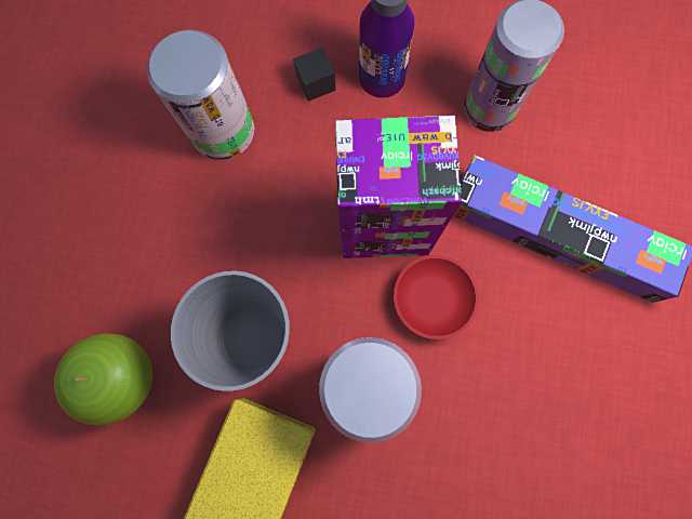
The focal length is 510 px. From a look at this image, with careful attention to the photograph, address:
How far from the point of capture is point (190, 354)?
405 mm

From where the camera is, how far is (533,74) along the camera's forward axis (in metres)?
0.422

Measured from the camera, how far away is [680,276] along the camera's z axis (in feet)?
1.472

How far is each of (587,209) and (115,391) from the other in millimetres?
436

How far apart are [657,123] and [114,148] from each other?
1.834 feet

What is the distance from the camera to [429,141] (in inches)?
13.76

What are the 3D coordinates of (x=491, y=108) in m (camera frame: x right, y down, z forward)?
(0.136, -0.141, 0.479)

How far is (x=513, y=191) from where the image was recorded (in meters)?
0.468

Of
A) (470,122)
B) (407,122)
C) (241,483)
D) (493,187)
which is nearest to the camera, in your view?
(407,122)

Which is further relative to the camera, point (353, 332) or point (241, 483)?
point (353, 332)

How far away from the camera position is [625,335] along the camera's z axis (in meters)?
0.479

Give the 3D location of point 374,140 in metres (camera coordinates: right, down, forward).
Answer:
(0.020, -0.082, 0.350)

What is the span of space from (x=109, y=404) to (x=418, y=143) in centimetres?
31.8

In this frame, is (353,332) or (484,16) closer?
(353,332)

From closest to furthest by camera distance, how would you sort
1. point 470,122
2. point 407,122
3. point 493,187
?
1. point 407,122
2. point 493,187
3. point 470,122

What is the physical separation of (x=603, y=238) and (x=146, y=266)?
16.88 inches

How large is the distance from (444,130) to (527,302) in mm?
215

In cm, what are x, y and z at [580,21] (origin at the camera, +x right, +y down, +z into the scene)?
(25.2, -25.6, 55.1)

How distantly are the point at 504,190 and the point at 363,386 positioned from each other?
227 millimetres

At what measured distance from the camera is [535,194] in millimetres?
467

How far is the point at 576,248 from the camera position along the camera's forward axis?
456 mm

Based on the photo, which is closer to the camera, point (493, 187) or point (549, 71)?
point (493, 187)

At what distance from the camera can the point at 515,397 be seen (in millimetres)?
469
